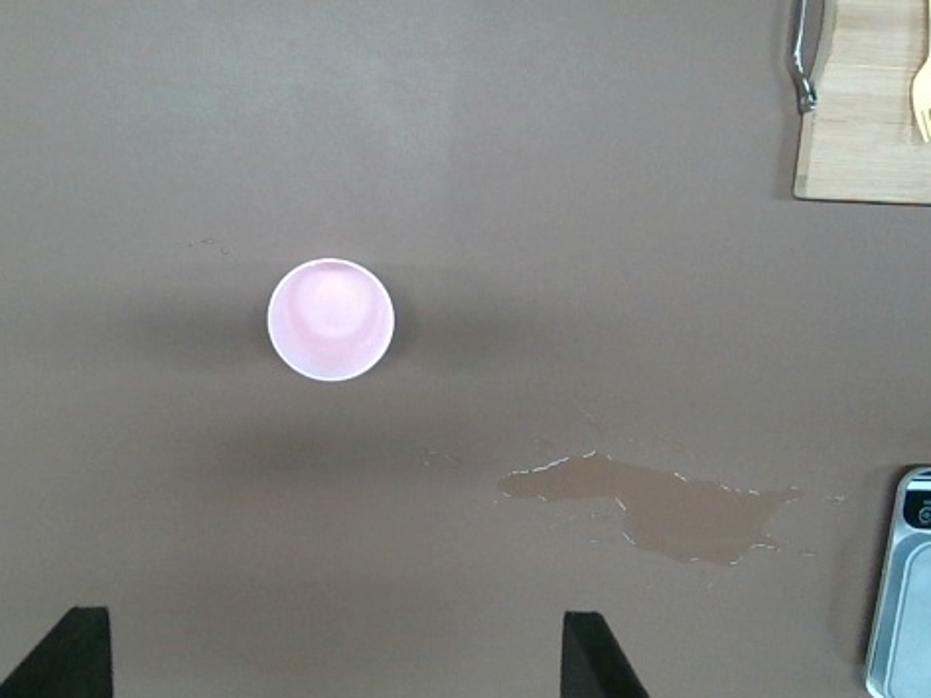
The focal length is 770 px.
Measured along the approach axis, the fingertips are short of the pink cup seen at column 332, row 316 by 38 cm.
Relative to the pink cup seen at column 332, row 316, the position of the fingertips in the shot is lower.
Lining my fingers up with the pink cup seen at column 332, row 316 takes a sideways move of 3 cm left.
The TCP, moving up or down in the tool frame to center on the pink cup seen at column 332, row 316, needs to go 5 cm up.
